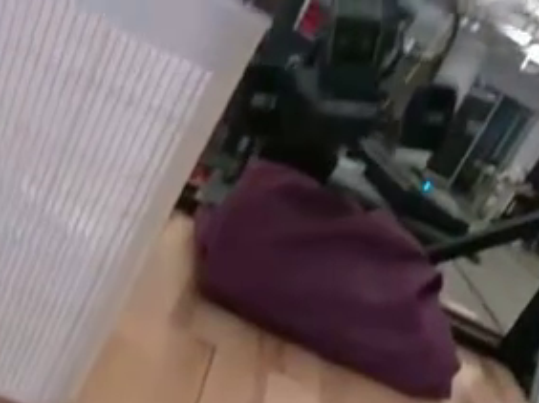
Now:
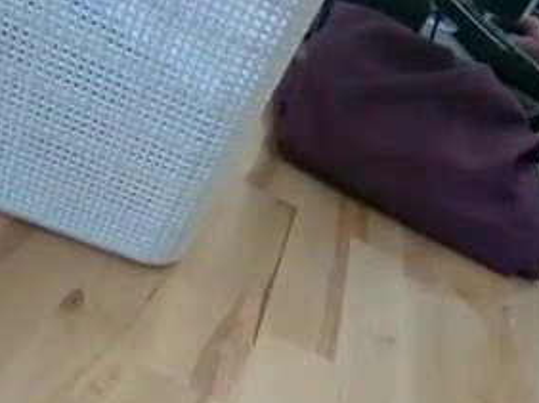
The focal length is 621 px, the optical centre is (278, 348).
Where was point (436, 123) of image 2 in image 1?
[343, 262]
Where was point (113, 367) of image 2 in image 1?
out of view
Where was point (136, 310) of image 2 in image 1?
out of view
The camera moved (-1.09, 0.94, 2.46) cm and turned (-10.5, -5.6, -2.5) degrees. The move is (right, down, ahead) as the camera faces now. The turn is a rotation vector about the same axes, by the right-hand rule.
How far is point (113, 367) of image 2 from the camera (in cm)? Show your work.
Same point in image 1: out of view, so can't triangulate
Depth ≈ 22.6 cm
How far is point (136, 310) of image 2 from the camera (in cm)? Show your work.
Same point in image 1: out of view, so can't triangulate
Depth ≈ 25.3 cm
